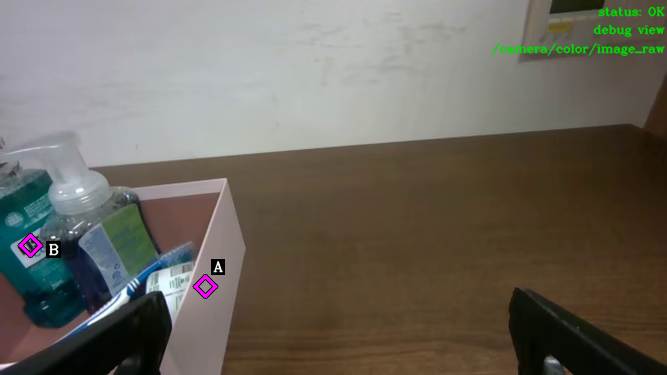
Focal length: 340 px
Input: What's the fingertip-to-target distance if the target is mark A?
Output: 18.2 cm
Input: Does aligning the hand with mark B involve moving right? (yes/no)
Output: No
